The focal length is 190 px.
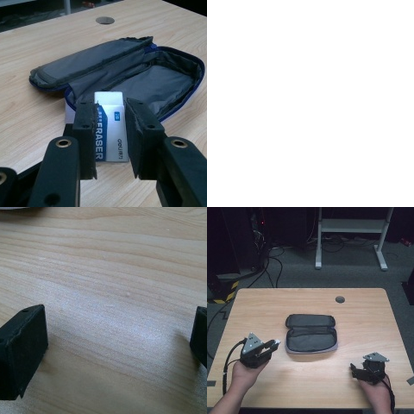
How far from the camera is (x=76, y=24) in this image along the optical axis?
1.527 feet

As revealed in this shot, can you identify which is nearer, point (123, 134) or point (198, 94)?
point (123, 134)

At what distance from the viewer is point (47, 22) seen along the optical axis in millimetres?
466

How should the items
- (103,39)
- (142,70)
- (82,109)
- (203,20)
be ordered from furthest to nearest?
(203,20), (103,39), (142,70), (82,109)

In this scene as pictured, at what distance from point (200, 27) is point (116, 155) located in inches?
20.14

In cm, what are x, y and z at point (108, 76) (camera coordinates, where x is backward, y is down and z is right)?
(-29.8, -4.3, 0.7)

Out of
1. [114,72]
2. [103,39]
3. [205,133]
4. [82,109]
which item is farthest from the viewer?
[103,39]

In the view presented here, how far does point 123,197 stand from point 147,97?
0.489ft

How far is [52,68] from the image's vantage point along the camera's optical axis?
0.298m

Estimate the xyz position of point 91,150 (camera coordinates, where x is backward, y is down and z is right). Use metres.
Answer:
(-0.078, 0.020, -0.005)

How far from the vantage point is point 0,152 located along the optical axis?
22.0 cm

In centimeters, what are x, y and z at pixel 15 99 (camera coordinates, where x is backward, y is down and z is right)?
(-28.1, -0.6, -13.6)

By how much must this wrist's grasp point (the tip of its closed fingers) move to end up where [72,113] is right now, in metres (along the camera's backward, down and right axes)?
(-0.108, 0.004, -0.040)

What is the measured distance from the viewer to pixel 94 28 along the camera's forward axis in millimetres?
455

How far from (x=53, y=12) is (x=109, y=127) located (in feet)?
7.173

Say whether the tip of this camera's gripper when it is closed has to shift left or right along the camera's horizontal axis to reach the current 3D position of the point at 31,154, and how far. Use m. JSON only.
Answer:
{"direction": "left", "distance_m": 0.089}

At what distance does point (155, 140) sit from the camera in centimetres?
7.7

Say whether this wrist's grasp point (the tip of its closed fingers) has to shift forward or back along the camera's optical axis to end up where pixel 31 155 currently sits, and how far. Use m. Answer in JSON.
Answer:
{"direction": "forward", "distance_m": 0.106}

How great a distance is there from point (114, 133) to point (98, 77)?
193 mm

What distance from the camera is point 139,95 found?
11.48 inches

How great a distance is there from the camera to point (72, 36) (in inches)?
16.69

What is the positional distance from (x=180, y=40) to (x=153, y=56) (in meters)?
0.143

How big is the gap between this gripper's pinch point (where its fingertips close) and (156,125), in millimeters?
40

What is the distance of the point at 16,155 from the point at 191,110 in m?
0.251

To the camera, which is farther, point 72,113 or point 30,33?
point 30,33

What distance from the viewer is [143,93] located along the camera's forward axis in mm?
295

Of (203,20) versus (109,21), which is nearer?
(109,21)
